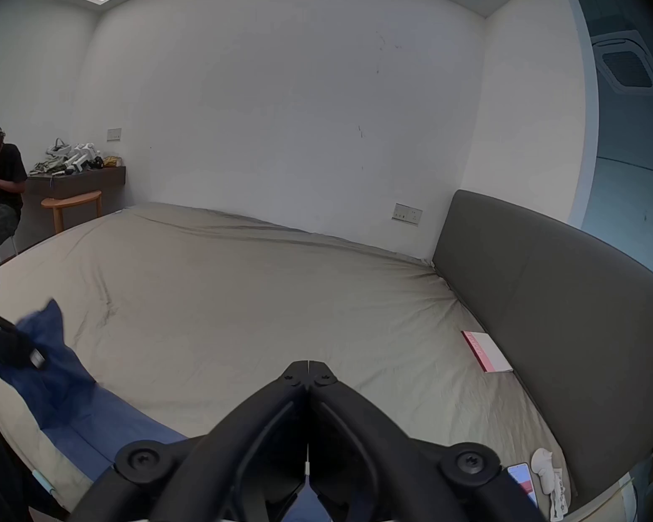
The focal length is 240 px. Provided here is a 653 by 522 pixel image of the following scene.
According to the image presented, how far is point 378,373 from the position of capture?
21.09 inches

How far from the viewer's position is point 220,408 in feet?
1.161

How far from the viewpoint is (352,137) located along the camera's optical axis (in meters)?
1.218

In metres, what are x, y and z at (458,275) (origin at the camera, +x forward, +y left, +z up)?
(1.099, -0.674, -0.069)

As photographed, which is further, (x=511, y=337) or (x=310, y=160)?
(x=310, y=160)

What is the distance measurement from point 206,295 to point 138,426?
0.440 metres

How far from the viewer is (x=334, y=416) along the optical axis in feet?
0.226

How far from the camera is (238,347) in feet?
1.660

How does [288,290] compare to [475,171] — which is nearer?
[288,290]

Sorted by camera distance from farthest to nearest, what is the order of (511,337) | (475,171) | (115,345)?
(475,171)
(511,337)
(115,345)

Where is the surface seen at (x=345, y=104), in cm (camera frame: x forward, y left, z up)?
(114.5, -11.6, 87.0)

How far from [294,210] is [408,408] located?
1193 millimetres

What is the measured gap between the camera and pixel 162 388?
34.0 centimetres

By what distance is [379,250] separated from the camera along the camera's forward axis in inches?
56.05

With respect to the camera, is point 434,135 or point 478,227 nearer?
point 478,227

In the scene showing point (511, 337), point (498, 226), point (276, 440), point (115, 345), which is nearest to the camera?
point (276, 440)

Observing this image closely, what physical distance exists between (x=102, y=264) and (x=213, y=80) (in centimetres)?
122.3

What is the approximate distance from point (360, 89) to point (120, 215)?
1.567 metres

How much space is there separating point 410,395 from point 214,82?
1755 mm

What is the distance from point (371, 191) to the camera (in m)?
1.333

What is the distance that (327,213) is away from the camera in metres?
1.391

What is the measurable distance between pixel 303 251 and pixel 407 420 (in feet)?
2.853

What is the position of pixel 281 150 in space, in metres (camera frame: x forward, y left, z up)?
(1.250, 0.253, 0.636)
